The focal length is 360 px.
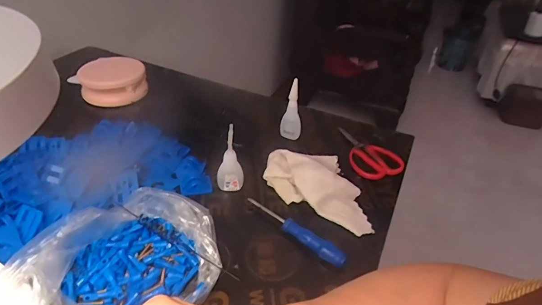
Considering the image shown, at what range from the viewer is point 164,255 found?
1.357 ft

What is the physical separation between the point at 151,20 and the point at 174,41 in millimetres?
162

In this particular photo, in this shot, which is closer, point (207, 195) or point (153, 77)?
point (207, 195)

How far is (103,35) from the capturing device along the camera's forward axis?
2.079 meters

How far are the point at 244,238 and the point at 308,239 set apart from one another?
0.263 ft

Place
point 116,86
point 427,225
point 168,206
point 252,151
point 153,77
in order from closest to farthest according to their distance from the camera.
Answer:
point 168,206
point 252,151
point 116,86
point 153,77
point 427,225

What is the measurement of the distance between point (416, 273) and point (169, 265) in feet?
0.855

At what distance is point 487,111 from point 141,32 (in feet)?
6.763

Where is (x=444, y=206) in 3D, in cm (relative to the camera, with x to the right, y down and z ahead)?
(86.6, 26.9, 181.4)

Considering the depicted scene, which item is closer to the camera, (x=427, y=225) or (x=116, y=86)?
(x=116, y=86)

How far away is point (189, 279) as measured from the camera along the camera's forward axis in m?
0.400

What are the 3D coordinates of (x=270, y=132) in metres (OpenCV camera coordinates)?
(-0.002, -0.036, 0.637)

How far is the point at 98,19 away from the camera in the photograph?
200.6 centimetres

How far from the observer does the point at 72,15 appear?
1959 mm

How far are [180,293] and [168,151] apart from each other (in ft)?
0.773

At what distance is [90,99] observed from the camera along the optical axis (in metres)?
0.684

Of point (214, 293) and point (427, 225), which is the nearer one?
point (214, 293)

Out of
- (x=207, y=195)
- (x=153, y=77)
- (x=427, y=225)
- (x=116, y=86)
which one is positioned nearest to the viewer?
(x=207, y=195)

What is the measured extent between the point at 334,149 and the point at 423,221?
4.465 ft

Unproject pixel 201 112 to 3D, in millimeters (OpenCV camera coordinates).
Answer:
(-120, -70, 633)

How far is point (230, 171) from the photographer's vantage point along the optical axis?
50.1 cm

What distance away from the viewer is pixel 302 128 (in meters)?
0.638

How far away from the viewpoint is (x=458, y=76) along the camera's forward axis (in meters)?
2.464
